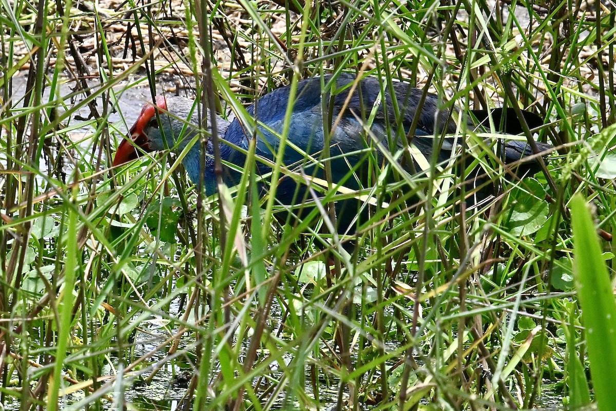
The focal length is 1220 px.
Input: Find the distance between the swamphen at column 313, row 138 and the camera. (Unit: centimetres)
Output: 103.3cm
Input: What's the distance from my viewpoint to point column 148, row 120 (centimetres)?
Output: 120.0cm
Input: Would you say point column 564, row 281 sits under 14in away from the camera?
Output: No
